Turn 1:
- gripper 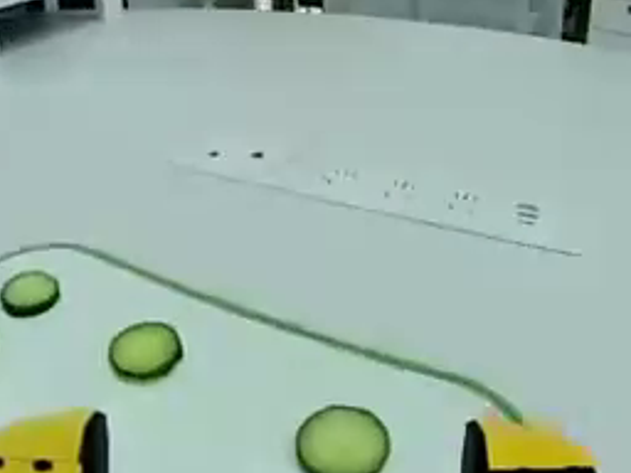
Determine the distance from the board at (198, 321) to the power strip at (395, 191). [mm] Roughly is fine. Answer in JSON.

{"estimate_mm": 166}

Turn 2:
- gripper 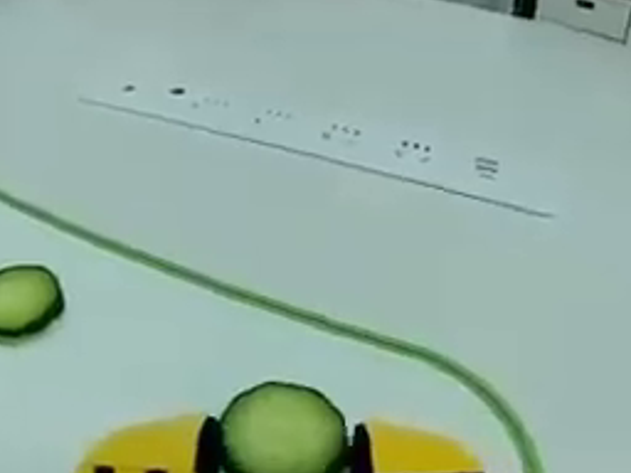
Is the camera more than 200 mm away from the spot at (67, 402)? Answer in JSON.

{"estimate": false}

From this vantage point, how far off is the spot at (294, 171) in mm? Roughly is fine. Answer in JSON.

{"estimate_mm": 252}

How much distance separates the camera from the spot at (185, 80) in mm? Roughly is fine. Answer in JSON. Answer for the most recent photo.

{"estimate_mm": 343}

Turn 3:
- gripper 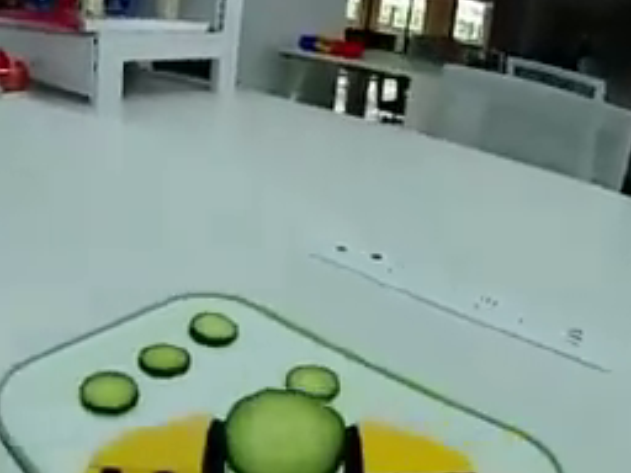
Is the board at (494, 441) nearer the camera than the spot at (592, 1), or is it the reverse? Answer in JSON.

{"estimate": "board at (494, 441)"}

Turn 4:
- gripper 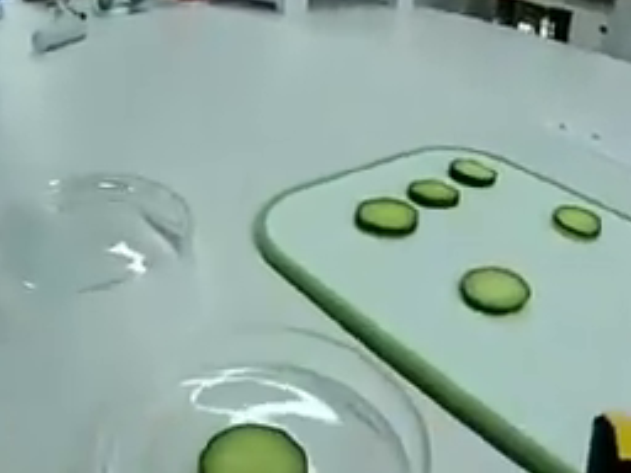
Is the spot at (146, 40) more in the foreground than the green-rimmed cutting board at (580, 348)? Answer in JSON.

{"estimate": false}

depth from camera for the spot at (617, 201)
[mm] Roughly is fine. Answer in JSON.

{"estimate_mm": 327}

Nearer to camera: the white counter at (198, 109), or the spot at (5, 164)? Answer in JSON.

{"estimate": "spot at (5, 164)"}

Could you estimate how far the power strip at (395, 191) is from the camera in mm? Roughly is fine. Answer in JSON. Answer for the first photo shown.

{"estimate_mm": 339}

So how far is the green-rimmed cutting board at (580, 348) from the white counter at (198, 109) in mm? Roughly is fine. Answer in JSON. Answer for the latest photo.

{"estimate_mm": 350}

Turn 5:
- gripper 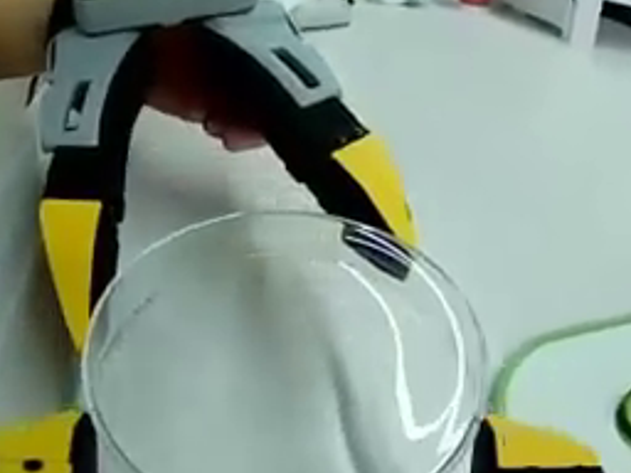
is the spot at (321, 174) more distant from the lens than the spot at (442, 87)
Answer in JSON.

{"estimate": false}

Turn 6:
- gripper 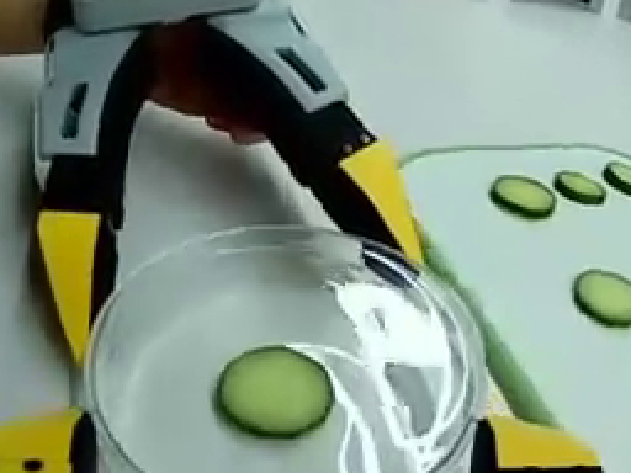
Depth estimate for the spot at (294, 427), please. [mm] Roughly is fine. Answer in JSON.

{"estimate_mm": 133}

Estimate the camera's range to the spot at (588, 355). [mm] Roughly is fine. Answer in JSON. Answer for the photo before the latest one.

{"estimate_mm": 195}

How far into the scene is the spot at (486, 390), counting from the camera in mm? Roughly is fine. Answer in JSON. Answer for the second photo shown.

{"estimate_mm": 149}

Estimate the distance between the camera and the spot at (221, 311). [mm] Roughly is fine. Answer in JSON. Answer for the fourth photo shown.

{"estimate_mm": 218}

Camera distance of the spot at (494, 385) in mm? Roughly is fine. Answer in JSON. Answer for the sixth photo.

{"estimate_mm": 162}

